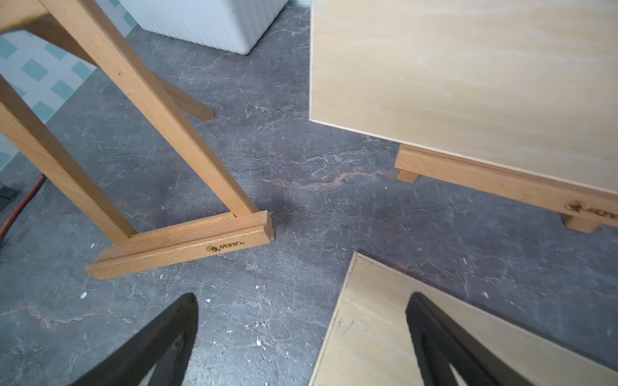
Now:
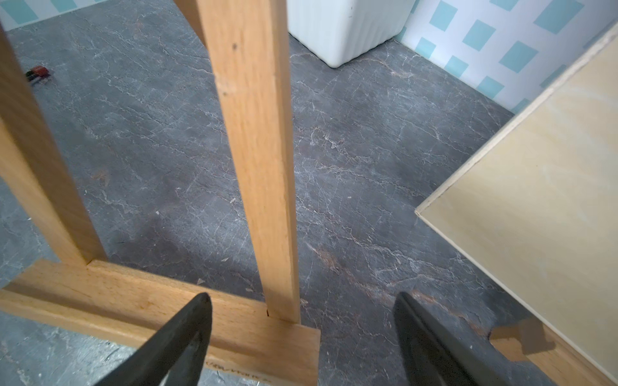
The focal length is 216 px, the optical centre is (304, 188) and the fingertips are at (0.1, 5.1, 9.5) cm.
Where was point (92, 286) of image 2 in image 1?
[136, 246]
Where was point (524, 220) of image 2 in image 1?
[352, 86]
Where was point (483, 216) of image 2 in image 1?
[336, 98]
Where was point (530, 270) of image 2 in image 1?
[374, 114]
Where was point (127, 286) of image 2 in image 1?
[154, 238]
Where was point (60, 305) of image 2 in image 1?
[121, 255]
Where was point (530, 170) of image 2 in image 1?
[334, 56]
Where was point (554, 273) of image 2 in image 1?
[383, 108]
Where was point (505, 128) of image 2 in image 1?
[311, 39]
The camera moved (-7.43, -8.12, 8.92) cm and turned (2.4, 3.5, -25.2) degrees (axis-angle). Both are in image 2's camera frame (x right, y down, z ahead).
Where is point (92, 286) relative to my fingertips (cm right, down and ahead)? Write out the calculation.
Same point in image 1: (136, 246)
Lens distortion: small
Corrected for the turn = (136, 246) rotated by (-2.4, -3.5, 25.2) degrees = (102, 174)
Shift in y = 174 - 286 = -112 px
Pixels from centre = 174 - 188 = -14 px
Depth = (focal length · move down - pixels from centre · move ahead) / shift = (216 · (-8.12) - (-14) · 8.92) / (-112) = (-1753.92 - (-124.88)) / (-112) = -1629.04 / (-112) = 14.5 cm
Right of the camera ≈ -14.2 cm
Down from the camera ≈ 6.2 cm
From the fingertips = (right, down, depth) - fingertips = (-14.2, 6.2, 14.5) - (0.1, 5.1, 9.5) = (-14.3, 1.1, 5.0) cm
Would the fingertips close on that exact spot? no
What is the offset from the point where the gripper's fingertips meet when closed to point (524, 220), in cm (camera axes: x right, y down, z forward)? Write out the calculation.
Same point in image 1: (352, 86)
Lens distortion: small
Corrected for the turn = (352, 86) rotated by (-2.4, -3.5, 25.2) degrees = (374, 124)
Shift in x = 374 - 524 = -150 px
Pixels from centre = 374 - 304 = 70 px
Depth = (focal length · move right - pixels from centre · move ahead) / shift = (216 · (-7.43) - 70 · 8.92) / (-150) = (-1604.88 - 624.4) / (-150) = -2229.28 / (-150) = 14.9 cm
Right of the camera ≈ 15.3 cm
Down from the camera ≈ 2.1 cm
From the fingertips = (right, down, depth) - fingertips = (15.3, 2.1, 14.9) - (0.1, 5.1, 9.5) = (15.2, -3.0, 5.4) cm
Would the fingertips close on that exact spot? no
